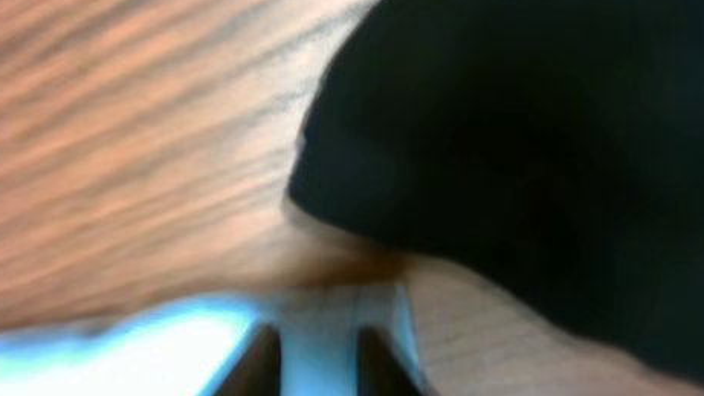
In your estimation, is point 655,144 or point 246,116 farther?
point 246,116

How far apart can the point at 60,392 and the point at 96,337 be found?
0.79 inches

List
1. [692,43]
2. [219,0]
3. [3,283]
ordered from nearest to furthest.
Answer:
[692,43] → [219,0] → [3,283]

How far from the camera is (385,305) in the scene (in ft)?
0.403

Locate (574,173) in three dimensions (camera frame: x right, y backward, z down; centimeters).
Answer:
(4.2, -9.6, -0.5)

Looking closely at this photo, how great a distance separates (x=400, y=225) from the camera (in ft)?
0.362

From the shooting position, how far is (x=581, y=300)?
106 mm

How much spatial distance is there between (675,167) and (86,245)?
0.449 feet

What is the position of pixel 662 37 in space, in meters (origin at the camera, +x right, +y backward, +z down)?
(0.056, -0.091, -0.029)

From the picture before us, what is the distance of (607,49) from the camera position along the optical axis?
0.304 feet

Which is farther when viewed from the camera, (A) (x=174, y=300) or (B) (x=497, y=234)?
(A) (x=174, y=300)

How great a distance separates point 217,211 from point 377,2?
0.209 feet

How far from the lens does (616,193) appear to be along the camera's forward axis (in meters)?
0.094

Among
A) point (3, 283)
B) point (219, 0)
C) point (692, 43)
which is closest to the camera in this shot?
point (692, 43)

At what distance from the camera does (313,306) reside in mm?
124

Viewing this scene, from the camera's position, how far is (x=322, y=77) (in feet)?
0.376

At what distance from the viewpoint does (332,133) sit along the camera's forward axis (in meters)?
0.107

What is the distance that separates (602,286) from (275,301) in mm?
74

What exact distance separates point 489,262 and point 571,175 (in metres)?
0.027

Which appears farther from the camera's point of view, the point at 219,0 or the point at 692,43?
the point at 219,0

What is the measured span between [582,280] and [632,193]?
20 mm

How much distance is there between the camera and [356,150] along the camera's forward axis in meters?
0.107

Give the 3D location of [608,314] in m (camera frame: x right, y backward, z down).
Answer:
(0.051, -0.104, 0.023)
